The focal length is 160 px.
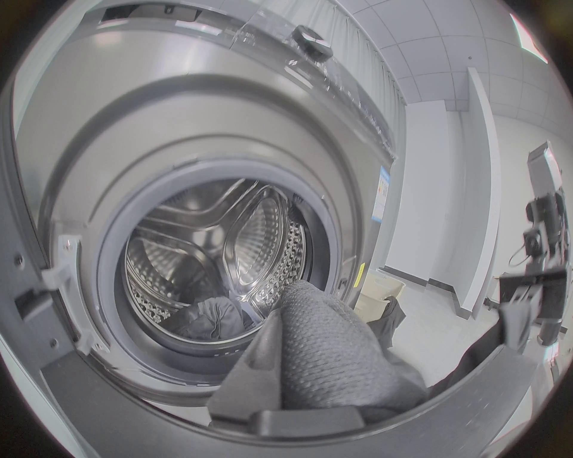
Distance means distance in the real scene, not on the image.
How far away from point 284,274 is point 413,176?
248.4 centimetres

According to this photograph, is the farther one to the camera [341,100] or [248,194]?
[248,194]

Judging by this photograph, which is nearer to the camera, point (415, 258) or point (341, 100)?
point (341, 100)

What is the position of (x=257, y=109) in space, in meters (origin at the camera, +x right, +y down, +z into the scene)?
(-0.028, -0.116, 0.128)

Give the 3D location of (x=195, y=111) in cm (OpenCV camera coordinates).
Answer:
(-7.6, -9.8, 9.9)

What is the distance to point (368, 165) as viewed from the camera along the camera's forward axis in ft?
0.785

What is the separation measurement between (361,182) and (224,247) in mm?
376

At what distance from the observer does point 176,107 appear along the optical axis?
8.9 centimetres

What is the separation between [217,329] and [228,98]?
39.8cm

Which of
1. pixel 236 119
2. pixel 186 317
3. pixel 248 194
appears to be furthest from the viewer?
pixel 248 194

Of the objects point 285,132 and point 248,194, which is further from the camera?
point 248,194

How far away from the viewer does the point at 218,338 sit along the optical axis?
26.5 centimetres

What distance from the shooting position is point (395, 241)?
2.014m

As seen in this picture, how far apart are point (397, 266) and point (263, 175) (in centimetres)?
254.3

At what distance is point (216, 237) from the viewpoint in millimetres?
405

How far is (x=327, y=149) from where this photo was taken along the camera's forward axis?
18.6 centimetres

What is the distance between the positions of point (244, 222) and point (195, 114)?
36.3 cm

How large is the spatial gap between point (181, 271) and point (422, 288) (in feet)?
8.345

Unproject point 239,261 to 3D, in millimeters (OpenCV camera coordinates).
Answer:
(-149, 105, 471)

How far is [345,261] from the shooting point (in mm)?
278

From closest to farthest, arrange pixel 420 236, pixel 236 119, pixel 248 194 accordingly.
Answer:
pixel 236 119
pixel 248 194
pixel 420 236

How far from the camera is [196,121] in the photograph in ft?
0.338

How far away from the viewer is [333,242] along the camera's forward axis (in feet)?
0.758
